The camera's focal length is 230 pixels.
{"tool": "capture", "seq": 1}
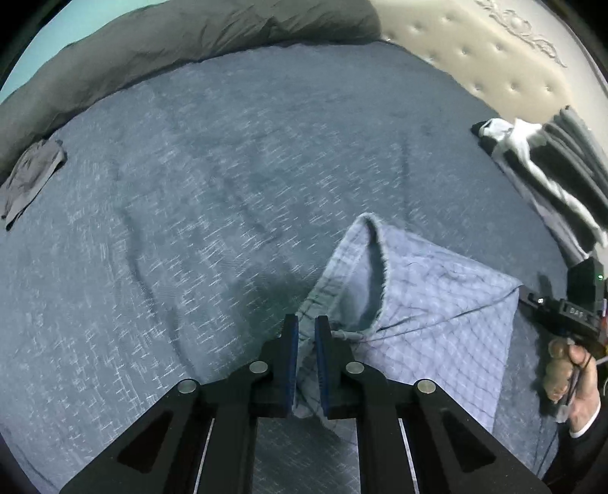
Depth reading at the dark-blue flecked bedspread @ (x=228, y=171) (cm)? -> 21.7
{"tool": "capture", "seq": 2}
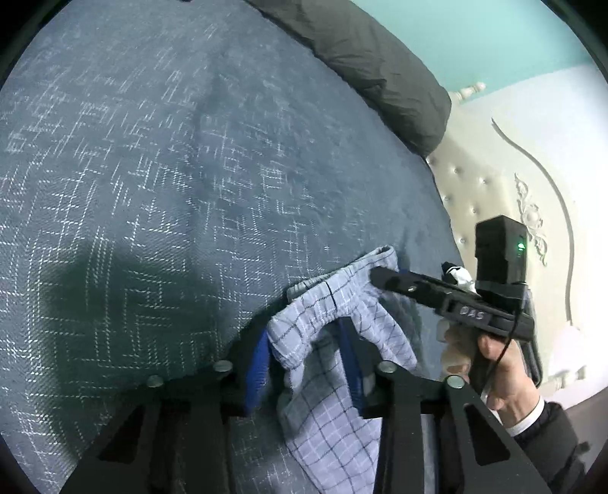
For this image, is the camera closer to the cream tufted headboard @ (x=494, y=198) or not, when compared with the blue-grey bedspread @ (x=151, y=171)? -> no
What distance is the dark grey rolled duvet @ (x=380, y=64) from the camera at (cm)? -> 45.5
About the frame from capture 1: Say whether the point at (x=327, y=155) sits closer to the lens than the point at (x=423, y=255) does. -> no
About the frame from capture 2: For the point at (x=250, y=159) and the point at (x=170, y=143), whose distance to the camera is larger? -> point at (x=250, y=159)
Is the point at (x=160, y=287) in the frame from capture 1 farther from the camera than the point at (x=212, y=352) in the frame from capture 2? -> yes
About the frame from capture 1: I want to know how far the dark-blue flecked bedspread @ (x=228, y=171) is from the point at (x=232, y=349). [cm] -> 16.9
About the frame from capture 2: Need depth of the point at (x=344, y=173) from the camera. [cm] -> 27.5
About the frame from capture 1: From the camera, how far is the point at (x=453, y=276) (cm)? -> 17.2
